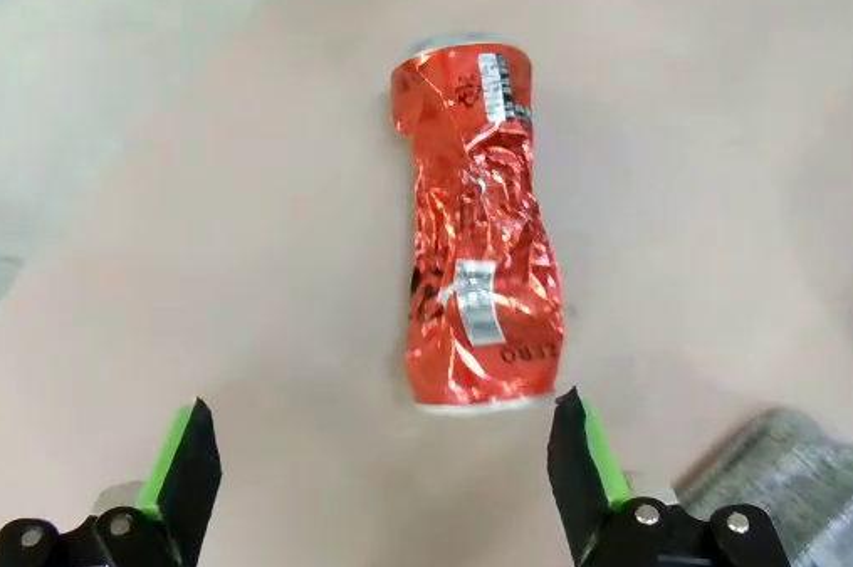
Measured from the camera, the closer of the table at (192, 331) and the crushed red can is the crushed red can.
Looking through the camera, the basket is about 16.8 centimetres away.
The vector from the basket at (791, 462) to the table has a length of 24.5 centimetres.
